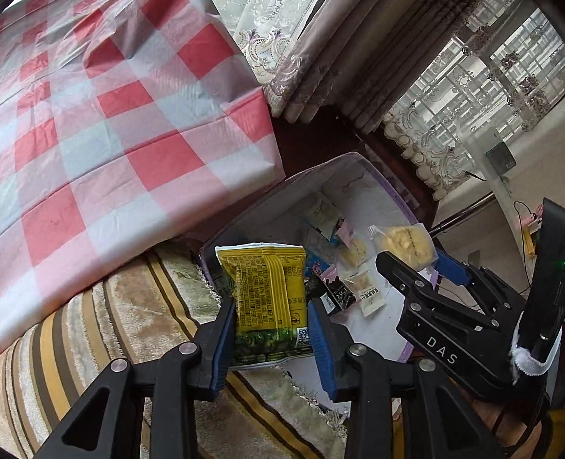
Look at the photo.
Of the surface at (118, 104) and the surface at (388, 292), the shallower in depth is the surface at (118, 104).
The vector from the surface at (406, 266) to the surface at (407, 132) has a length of 165 centimetres.
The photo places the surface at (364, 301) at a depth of 35 centimetres.
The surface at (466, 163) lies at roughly 119 centimetres from the camera.
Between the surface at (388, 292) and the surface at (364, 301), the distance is 9 centimetres.
